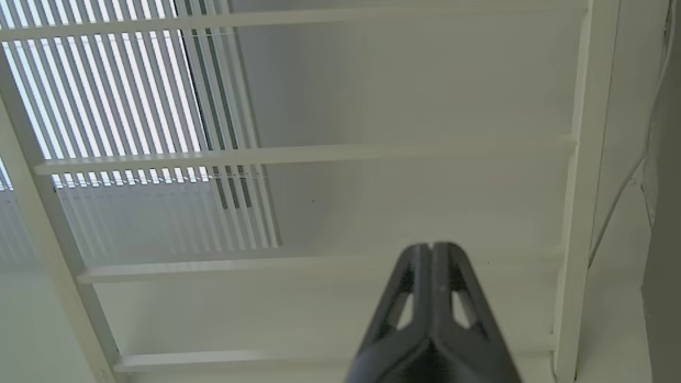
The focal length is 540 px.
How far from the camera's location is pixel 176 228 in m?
1.125

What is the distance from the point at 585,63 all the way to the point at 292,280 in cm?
63.5

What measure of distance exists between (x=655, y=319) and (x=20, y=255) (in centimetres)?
126.7

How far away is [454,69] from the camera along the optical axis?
91.9 centimetres

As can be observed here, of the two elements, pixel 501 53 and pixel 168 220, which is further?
pixel 168 220

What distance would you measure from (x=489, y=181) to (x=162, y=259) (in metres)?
0.681

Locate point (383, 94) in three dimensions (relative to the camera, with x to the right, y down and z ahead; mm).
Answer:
(77, -168, 954)

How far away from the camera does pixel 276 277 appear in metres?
1.032

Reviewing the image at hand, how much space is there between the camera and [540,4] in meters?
0.647

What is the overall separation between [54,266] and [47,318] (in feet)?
1.011

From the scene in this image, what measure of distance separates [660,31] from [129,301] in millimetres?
1044

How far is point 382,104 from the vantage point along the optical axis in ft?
3.160

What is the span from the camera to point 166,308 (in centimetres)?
104.6

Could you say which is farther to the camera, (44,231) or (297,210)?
(297,210)

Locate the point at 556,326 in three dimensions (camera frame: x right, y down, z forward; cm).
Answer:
(36.0, 22.7, 85.9)

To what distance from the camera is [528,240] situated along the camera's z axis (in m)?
1.008

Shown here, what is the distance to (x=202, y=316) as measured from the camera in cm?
103.0

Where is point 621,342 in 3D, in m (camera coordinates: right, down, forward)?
(0.496, 0.270, 0.891)

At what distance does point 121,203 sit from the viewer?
111.7cm

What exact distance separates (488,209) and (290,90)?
0.420 metres
